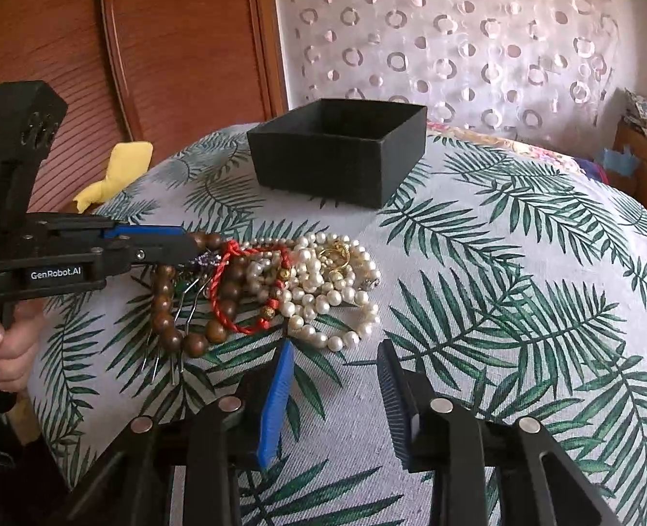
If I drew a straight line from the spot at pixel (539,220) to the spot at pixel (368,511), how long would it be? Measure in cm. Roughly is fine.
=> 24 centimetres.
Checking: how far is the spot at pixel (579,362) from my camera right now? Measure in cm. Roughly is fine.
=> 11 centimetres.
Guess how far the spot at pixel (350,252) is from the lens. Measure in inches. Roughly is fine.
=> 7 inches.
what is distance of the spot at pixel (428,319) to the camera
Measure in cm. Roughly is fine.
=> 15 centimetres.
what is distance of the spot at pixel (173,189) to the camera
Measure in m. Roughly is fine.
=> 0.31 metres.
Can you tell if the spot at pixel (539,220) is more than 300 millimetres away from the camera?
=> No.
